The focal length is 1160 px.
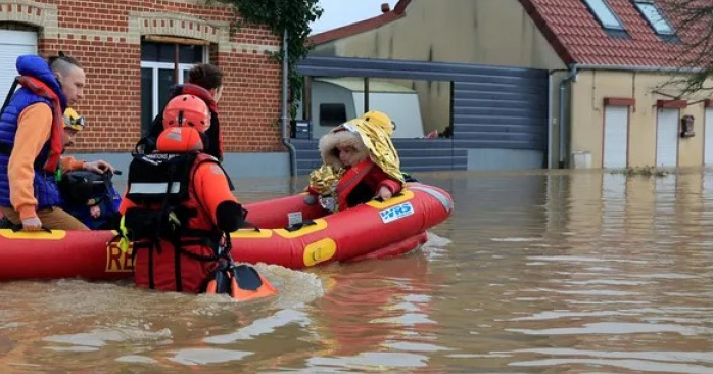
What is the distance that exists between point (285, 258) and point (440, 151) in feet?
53.7

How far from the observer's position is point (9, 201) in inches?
284

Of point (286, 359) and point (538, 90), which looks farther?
point (538, 90)

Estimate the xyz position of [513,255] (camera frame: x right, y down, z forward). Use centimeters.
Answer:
(120, 53, 903)

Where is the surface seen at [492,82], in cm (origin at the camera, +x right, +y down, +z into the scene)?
(288, -222, 2486)

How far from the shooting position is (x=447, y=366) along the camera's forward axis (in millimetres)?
4942

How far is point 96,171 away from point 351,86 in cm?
1557

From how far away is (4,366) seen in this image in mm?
4709

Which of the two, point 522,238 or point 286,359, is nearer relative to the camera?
point 286,359

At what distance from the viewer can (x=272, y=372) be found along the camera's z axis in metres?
4.75

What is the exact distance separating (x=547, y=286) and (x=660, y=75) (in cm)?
2116

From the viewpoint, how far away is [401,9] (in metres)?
28.6

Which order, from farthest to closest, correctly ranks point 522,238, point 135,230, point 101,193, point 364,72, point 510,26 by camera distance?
point 510,26, point 364,72, point 522,238, point 101,193, point 135,230

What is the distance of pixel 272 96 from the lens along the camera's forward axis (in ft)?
64.5

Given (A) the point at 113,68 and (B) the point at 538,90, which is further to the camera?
(B) the point at 538,90

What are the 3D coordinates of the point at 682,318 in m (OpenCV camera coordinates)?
(1.72, 0.69, 6.25)

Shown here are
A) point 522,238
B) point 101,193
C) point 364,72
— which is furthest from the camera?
point 364,72

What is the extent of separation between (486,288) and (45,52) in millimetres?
11023

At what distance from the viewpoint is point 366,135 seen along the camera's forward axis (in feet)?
29.4

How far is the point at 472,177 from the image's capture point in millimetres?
21459

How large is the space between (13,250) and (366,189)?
3.18 m

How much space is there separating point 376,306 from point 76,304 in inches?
66.1

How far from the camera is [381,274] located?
7.95 m
